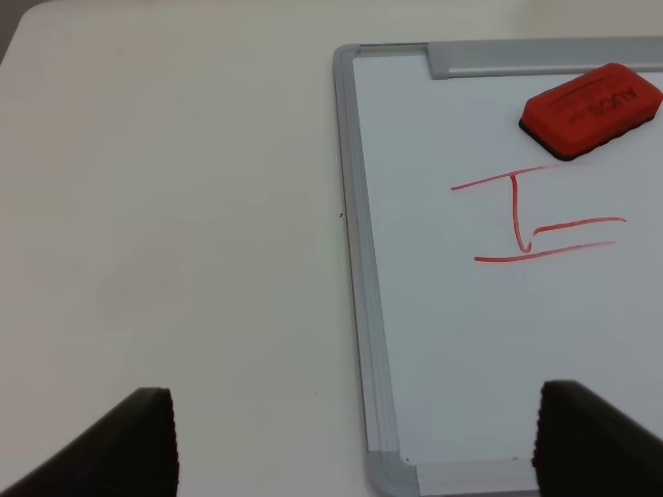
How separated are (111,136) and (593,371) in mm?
369

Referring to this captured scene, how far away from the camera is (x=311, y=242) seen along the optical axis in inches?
16.71

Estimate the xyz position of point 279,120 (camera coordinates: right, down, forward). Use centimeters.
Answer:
(-4.0, -9.8, 49.8)

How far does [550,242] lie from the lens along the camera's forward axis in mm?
429

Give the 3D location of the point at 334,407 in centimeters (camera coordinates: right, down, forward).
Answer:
(0.2, 9.0, 34.9)

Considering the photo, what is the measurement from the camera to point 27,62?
0.53 metres

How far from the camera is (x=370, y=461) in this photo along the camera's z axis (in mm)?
328

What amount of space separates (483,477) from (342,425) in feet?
0.25

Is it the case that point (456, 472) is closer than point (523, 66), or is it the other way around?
point (456, 472)

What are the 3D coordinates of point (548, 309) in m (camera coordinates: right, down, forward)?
(0.137, 0.041, 0.398)

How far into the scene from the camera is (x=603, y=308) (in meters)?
0.40

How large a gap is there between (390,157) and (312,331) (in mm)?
164

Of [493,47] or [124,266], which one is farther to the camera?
[493,47]

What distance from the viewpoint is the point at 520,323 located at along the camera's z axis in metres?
0.39

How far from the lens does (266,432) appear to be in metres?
0.34

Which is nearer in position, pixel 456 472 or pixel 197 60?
pixel 456 472

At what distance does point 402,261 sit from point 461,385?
95mm

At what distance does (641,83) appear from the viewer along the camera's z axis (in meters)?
0.49

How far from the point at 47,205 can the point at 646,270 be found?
1.320ft

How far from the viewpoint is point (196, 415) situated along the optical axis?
1.106ft

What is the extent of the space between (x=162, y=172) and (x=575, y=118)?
30.5 cm
